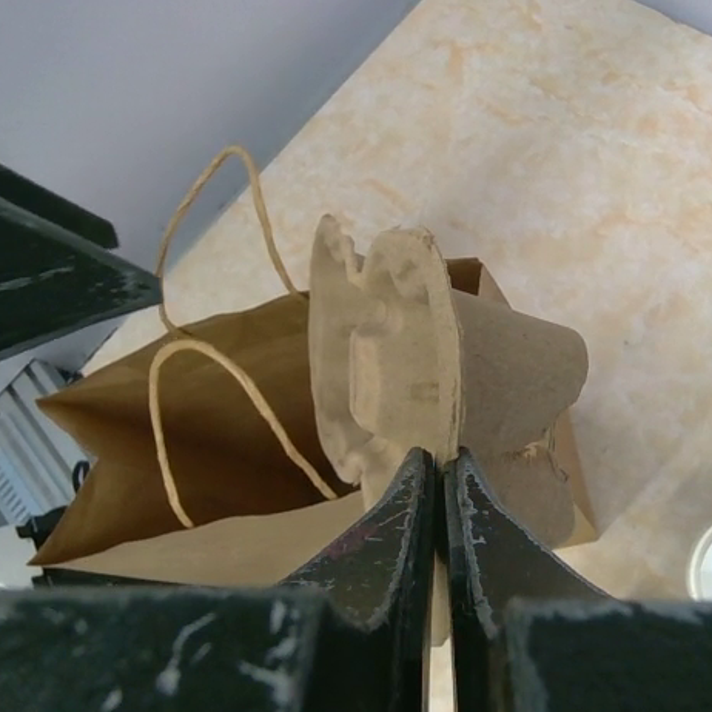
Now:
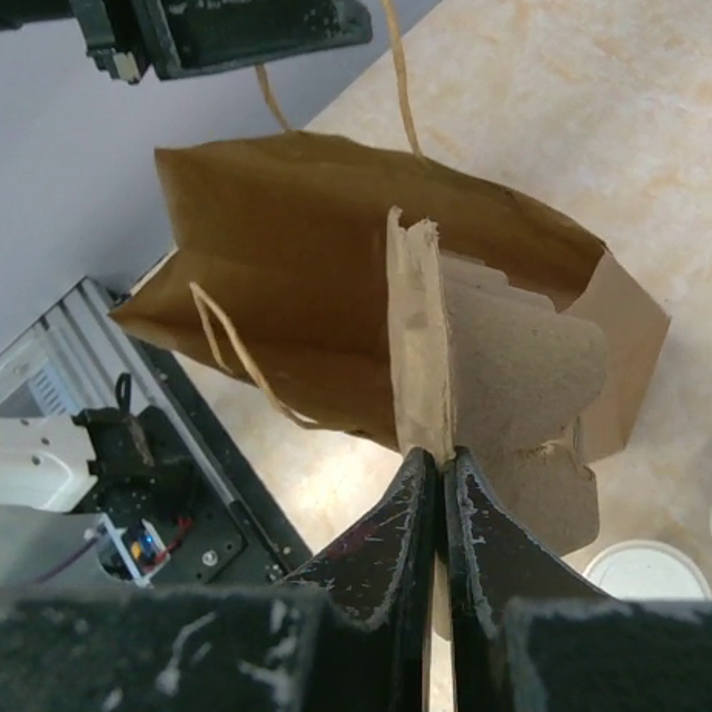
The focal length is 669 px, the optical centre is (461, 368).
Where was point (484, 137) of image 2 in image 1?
[429, 187]
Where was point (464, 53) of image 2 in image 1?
[402, 101]
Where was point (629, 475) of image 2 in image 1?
[604, 527]
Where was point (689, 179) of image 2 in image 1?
[638, 215]
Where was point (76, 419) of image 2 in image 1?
[21, 531]
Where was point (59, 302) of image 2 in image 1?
[7, 388]
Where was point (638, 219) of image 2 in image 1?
[591, 260]
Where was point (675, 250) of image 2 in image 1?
[630, 289]
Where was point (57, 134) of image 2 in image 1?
out of view
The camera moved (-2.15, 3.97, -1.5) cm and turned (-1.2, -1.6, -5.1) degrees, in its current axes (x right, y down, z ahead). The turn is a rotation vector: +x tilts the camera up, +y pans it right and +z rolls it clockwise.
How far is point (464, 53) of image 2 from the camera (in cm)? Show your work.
Same point in image 1: (402, 101)
Lens distortion: small
With the camera's turn undone = (402, 101) rotated by (1.2, 1.6, 5.1) degrees = (445, 82)
Disparity in y = 82 - 53 = 29 px
Pixels from centre = 82 - 368 = -286 px
Depth = (focal length * move down - pixels from centre * move ahead) / disparity = (669 * 3.97 - (-286) * (-1.5)) / 29 = (2655.93 - 429) / 29 = 2226.93 / 29 = 76.8 cm
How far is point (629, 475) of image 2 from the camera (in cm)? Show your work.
Same point in image 1: (604, 527)
Lens distortion: small
With the camera's turn undone = (604, 527) rotated by (1.2, 1.6, 5.1) degrees = (609, 526)
Disparity in y = 526 - 475 = 51 px
Pixels from centre = 526 - 368 = 158 px
Depth = (focal length * move down - pixels from centre * move ahead) / disparity = (669 * 3.97 - 158 * (-1.5)) / 51 = (2655.93 - (-237)) / 51 = 2892.93 / 51 = 56.7 cm
